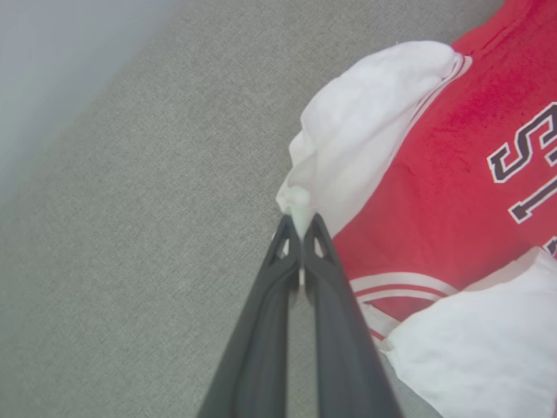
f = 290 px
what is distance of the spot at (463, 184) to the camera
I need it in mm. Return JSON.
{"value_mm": 194}
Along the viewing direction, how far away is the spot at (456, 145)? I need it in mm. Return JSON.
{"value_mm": 198}
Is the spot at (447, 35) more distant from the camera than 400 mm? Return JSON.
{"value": false}
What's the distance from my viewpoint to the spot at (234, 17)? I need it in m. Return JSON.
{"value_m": 0.272}
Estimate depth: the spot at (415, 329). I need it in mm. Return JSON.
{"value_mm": 190}
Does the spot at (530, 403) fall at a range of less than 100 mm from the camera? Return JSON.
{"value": false}
